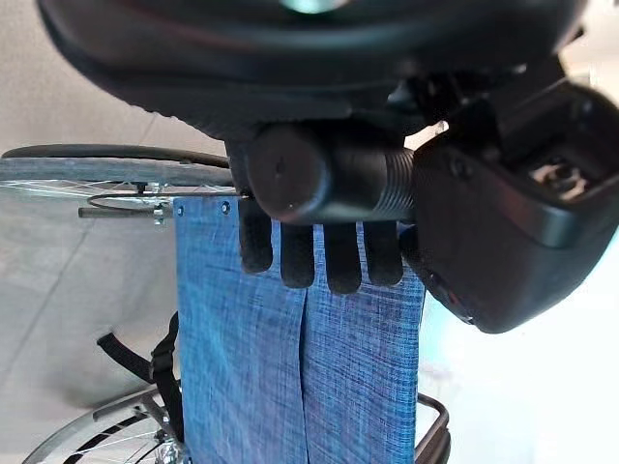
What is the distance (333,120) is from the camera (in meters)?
0.07

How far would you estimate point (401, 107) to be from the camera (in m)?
0.07

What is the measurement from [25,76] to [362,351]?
0.72m

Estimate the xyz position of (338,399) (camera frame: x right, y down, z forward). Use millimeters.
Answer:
(13, 135, 254)

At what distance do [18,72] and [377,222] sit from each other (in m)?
0.72

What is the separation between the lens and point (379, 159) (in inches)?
3.15

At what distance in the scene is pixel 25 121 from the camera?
0.50 metres

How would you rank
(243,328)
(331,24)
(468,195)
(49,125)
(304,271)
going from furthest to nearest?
(49,125) > (243,328) > (304,271) > (468,195) > (331,24)

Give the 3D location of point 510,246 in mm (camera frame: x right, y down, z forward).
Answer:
(38, 1, 60)

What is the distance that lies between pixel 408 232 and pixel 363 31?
3.91 inches

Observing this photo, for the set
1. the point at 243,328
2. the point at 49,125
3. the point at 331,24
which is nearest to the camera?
the point at 331,24

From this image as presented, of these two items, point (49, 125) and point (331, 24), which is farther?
point (49, 125)

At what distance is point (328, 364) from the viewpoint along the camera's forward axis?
0.865 feet

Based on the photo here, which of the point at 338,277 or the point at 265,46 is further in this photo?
the point at 338,277

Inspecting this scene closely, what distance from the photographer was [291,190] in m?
0.08

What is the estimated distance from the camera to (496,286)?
7.0 centimetres

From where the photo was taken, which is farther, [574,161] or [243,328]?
[243,328]

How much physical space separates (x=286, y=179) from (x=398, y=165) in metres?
0.03

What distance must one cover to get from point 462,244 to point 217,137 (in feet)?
0.23

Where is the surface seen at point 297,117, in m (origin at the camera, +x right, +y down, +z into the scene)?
(-0.006, -0.028, 0.065)

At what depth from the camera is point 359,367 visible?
24.1 centimetres

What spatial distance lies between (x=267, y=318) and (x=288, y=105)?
0.29 metres

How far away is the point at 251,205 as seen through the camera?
0.14 m
